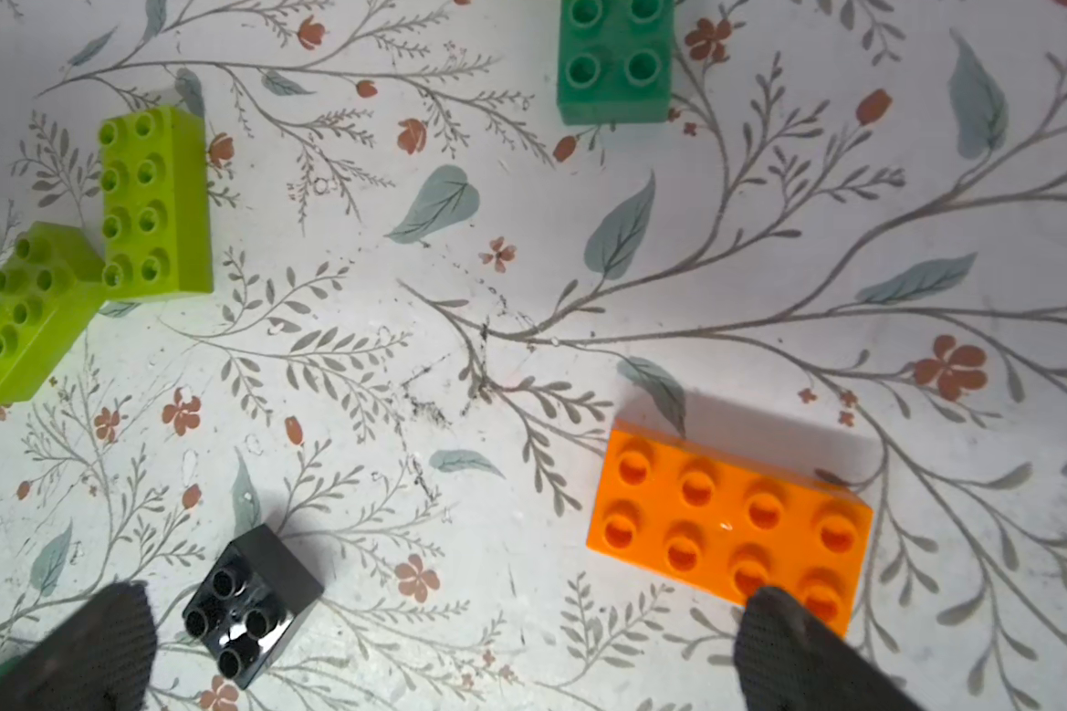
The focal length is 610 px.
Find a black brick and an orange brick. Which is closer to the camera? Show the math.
Black brick: at (252, 604), depth ~ 20.1 cm
Orange brick: at (731, 522), depth ~ 16.0 cm
Comparison: 16.0 < 20.1
Closer to the camera: orange brick
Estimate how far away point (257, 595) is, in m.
0.200
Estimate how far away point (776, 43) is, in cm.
18.2
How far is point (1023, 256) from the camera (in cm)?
16.1
